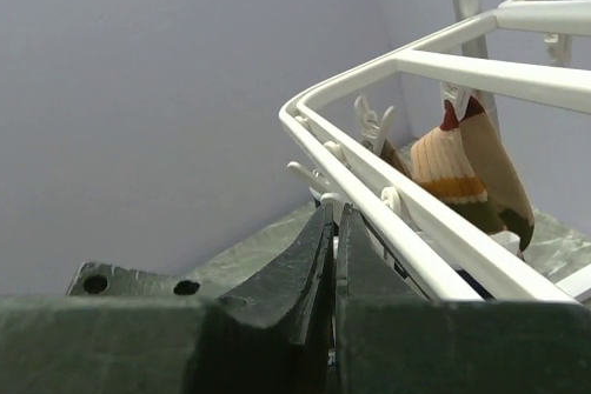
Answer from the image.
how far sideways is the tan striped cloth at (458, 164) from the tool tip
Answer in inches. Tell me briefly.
Around 3.3 inches right.
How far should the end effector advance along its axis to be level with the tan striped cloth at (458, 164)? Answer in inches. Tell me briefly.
5.9 inches forward.
